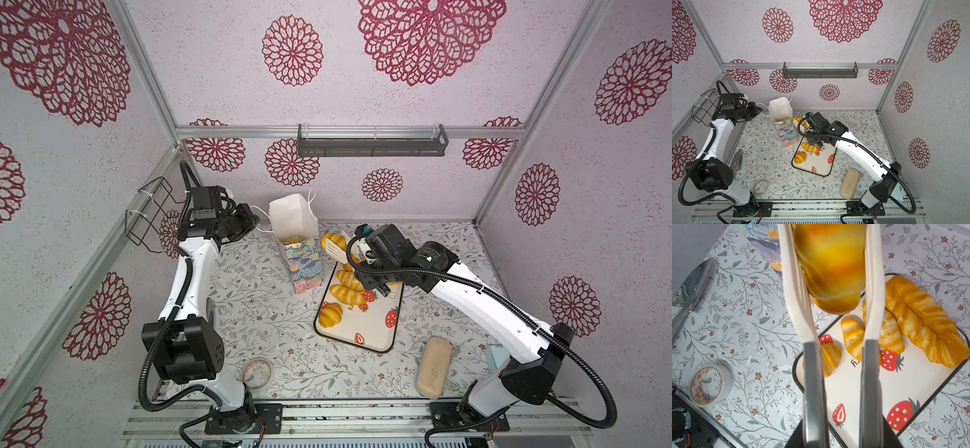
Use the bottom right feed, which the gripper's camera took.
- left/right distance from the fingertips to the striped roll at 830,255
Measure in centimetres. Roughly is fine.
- 1 cm to the left.
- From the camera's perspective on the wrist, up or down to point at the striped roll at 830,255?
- Up.
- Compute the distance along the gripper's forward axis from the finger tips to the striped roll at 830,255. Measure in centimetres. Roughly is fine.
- 4 cm.
